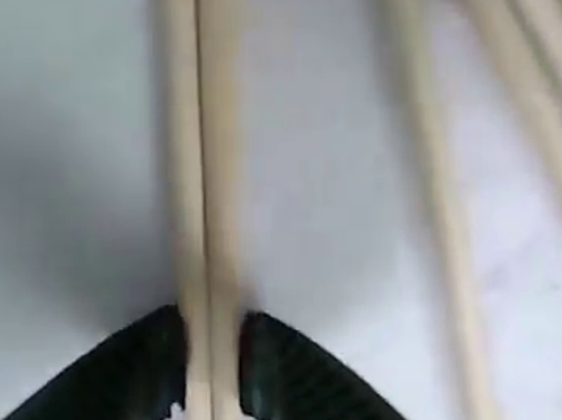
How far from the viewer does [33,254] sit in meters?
0.133

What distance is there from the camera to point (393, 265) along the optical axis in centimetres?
14.5

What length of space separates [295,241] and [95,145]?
0.043m

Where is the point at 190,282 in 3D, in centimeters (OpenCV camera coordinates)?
(-1.8, 1.4, 13.6)

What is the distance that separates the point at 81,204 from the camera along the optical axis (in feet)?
0.434

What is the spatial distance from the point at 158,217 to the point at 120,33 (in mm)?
35

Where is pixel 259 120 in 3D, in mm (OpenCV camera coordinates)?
(-4, -17, 131)

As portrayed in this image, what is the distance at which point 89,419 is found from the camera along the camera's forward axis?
9.9 cm

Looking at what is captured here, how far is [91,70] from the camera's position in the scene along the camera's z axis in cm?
12.7

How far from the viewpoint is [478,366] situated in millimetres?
152

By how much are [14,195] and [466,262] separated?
0.297 ft

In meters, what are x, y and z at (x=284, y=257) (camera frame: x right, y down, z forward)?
(0.001, 0.009, 0.140)

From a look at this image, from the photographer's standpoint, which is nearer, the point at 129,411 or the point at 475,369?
the point at 129,411

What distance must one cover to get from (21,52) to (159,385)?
0.064m

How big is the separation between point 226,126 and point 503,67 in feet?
0.178

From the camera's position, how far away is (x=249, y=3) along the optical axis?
0.410 feet

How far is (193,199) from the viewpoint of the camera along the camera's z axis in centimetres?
13.4

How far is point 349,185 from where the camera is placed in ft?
0.457

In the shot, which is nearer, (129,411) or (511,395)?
(129,411)

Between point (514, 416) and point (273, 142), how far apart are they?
0.268 ft
